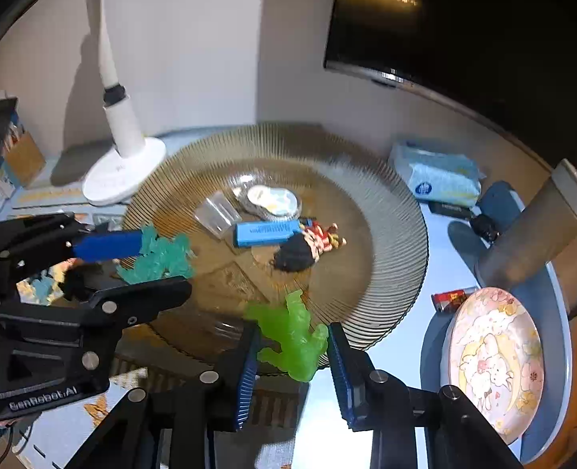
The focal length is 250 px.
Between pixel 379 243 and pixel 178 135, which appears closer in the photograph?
pixel 379 243

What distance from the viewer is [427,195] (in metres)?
0.307

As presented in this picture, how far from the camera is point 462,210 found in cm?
31.7

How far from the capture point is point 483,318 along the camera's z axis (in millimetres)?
212

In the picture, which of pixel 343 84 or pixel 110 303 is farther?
pixel 343 84

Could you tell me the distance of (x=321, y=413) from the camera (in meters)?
0.161

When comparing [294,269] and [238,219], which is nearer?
[294,269]

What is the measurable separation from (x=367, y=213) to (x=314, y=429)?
22.9 centimetres

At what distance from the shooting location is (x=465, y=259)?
10.77 inches

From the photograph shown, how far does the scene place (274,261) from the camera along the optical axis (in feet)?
0.804

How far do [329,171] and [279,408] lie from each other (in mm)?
256

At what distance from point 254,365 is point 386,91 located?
1.201ft

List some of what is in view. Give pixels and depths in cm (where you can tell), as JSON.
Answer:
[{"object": "large ribbed amber glass plate", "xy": [392, 239]}, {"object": "grey cylinder", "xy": [528, 235]}, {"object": "floral dish", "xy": [496, 359]}, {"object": "tissue pack", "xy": [436, 179], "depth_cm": 29.2}]

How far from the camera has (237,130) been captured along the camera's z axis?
0.269 meters

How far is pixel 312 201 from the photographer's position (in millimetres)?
288

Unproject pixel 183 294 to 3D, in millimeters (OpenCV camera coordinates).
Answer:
(-56, 30, 119)

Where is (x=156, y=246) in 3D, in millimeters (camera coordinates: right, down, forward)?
(-82, 5, 138)

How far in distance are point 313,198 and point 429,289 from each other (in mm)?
173
